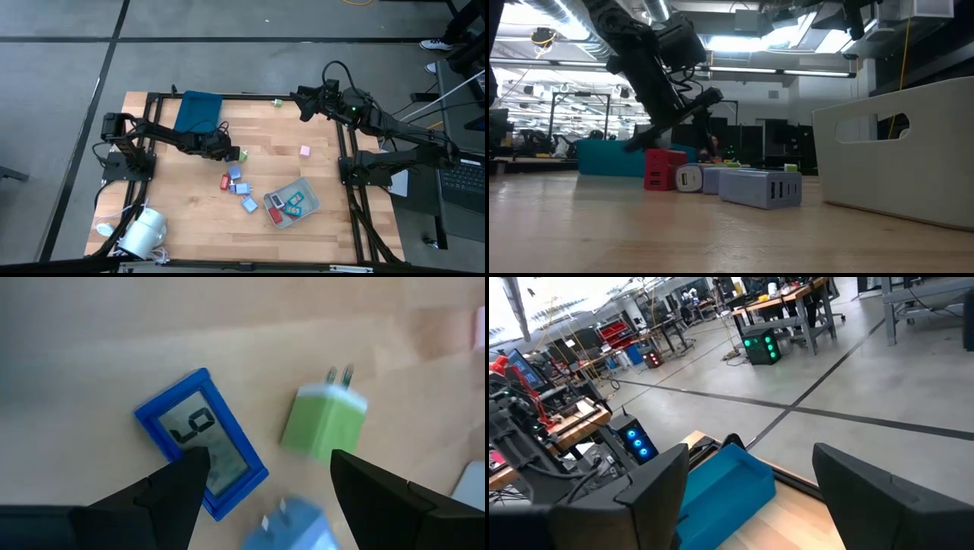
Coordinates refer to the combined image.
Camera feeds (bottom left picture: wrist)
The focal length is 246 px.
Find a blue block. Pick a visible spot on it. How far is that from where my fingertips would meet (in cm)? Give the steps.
Where the fingertips would meet: at (267, 458), depth ≈ 11.0 cm
Blue block: at (201, 439), depth ≈ 10.6 cm
Ahead = object depth - fingertip depth = 10.6 - 11.0 = -0.4 cm
Right of the fingertips ≈ -2.9 cm
Down from the fingertips ≈ -0.9 cm
Distance = √(ahead² + right² + down²) = √((-0.4)² + (-2.9)² + (-0.9)²) = 3.1 cm
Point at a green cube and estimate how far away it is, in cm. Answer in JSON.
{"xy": [326, 425], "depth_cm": 12.2}
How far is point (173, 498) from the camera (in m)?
0.07
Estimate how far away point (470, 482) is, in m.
0.23
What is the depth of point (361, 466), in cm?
8.5
